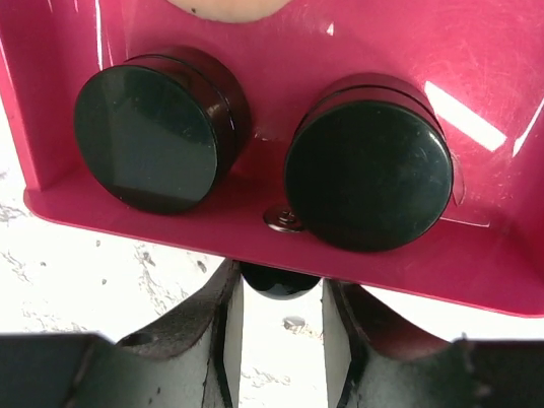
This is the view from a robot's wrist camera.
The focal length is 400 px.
<question>Which of these is closer to the viewer: the spot at (191, 322) or the spot at (428, 51)?</question>
<answer>The spot at (191, 322).</answer>
<question>9 in: is the spot at (188, 149) farther than that from the camera? (Y/N)</question>
<answer>N.</answer>
<question>i need the depth for the spot at (180, 234)
(Unit: inches)</question>
<answer>5 in.</answer>
<question>need distance the spot at (428, 51) to the spot at (188, 149)
(Unit: inches)</question>
<answer>3 in.</answer>
<question>How far back from the lens is the spot at (172, 202)? (Unit: inches)</question>
<answer>5 in.</answer>
<question>The spot at (162, 37) — depth? (Unit: inches)</question>
<answer>5 in.</answer>
<question>From where this photo was taken, how far away is the spot at (362, 89)? (Unit: inches)</question>
<answer>4 in.</answer>
<question>how far the spot at (362, 89) from the spot at (180, 234)
(Unit: inches)</question>
<answer>3 in.</answer>
